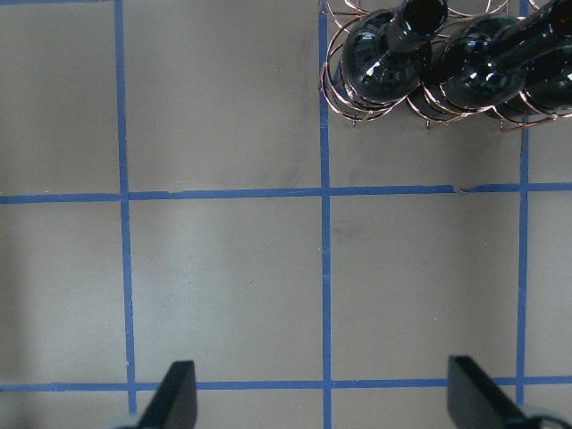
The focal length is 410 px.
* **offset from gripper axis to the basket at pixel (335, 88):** 0.03 m to the right, 0.16 m up
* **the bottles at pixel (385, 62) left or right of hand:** right
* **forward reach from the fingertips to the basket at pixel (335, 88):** 0.27 m
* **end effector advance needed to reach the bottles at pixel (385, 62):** 0.16 m
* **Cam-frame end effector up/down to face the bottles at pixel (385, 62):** up
